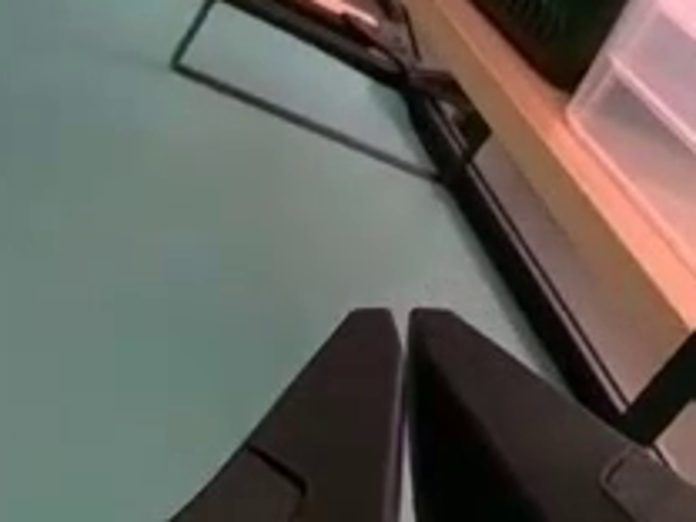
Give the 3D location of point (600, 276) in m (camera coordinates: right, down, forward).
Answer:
(0.063, 0.003, 0.275)

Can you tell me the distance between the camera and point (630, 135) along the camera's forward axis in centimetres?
32.3

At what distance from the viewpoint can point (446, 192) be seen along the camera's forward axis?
2.283 feet

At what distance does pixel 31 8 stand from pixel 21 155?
15.1 centimetres

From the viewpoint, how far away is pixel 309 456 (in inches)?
2.94

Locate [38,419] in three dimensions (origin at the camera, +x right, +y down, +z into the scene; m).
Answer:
(-0.094, 0.048, 0.333)

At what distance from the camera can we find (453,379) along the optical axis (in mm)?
88

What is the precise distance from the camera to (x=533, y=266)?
0.632 m

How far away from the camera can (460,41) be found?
1.227 ft

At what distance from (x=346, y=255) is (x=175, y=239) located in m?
0.108

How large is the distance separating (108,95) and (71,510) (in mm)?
273

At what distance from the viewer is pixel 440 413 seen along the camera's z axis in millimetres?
87

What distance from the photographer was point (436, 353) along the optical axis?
0.094 meters

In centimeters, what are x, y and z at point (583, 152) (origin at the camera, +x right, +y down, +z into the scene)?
(7.0, -3.3, 32.7)

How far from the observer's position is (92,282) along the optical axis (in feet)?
1.331

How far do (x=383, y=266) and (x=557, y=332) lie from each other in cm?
10.7
